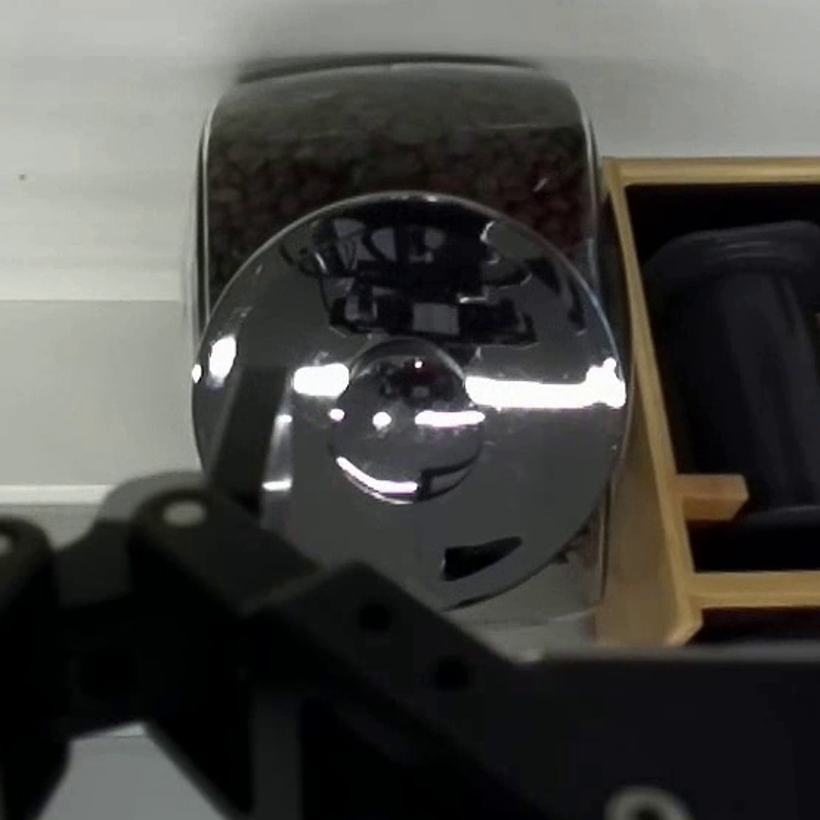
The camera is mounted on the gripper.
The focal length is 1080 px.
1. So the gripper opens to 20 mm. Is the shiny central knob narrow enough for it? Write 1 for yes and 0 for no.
0
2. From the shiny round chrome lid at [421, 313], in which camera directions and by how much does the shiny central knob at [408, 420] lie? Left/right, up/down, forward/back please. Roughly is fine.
Left: 4 mm, down: 30 mm and back: 4 mm
